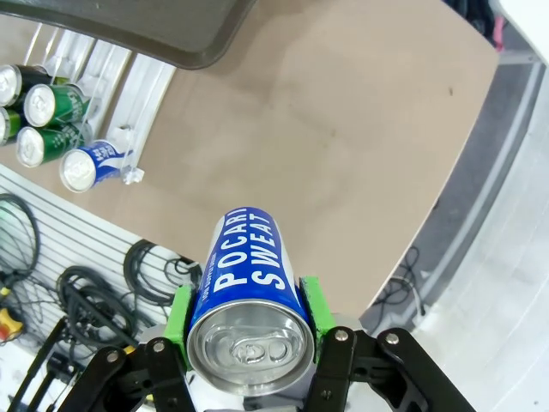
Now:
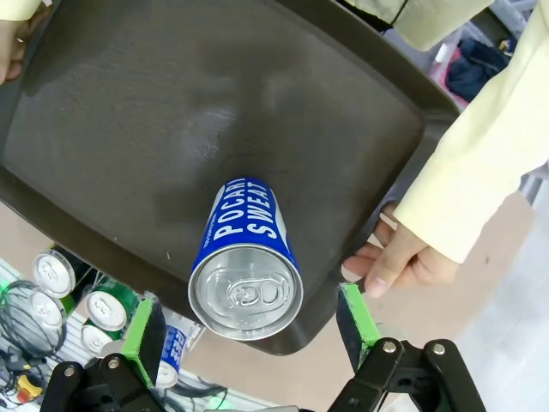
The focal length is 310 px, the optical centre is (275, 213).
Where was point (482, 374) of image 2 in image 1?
[498, 307]
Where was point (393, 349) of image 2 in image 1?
on the gripper
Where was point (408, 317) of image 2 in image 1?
[372, 152]
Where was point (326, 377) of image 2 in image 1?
[289, 234]
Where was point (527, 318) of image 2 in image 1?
[538, 241]
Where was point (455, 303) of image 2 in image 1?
[427, 142]
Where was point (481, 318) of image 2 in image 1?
[490, 250]
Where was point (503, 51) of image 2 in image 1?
out of view
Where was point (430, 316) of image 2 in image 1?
[399, 155]
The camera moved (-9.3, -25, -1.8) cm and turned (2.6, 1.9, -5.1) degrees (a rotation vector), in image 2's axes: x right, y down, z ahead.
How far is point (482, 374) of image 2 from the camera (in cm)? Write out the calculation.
Match in image 1: (498, 307)
Lens distortion: too large to triangulate
Depth by eye: about 124.2 cm
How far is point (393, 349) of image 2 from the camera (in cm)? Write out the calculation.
Match in image 1: it moves with the camera, so can't triangulate
Depth by eye: about 9.4 cm
